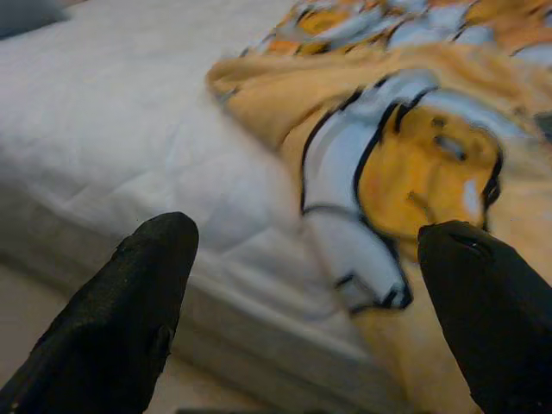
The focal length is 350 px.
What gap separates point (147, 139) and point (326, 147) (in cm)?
24.0

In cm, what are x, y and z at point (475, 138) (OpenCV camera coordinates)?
(15.9, -5.8, 28.4)

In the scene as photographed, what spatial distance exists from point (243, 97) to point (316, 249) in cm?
18.7

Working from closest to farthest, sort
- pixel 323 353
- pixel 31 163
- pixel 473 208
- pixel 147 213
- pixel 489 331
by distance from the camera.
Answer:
1. pixel 489 331
2. pixel 473 208
3. pixel 323 353
4. pixel 147 213
5. pixel 31 163

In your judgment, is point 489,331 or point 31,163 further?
point 31,163

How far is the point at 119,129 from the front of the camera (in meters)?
0.446

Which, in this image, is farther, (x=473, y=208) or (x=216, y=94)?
(x=216, y=94)

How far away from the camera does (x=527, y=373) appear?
61mm

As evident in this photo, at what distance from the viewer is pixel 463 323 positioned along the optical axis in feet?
0.257

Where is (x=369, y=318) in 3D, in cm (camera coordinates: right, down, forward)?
(7.1, 8.6, 27.9)

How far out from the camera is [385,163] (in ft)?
0.930

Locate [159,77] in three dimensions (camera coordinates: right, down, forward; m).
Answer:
(-0.184, -0.204, 0.544)

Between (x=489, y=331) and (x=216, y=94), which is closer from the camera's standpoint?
(x=489, y=331)

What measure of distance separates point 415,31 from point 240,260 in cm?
45.0

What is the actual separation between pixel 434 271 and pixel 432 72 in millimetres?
337

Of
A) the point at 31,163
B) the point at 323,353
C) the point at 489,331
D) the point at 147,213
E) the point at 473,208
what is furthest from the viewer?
the point at 31,163

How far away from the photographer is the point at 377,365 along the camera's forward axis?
289 millimetres

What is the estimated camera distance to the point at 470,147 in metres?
0.283

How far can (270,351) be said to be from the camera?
14.98 inches

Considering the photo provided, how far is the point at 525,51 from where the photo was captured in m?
0.455

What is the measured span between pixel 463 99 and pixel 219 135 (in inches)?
9.90

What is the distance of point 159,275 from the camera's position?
74 mm

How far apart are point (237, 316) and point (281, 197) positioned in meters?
0.135
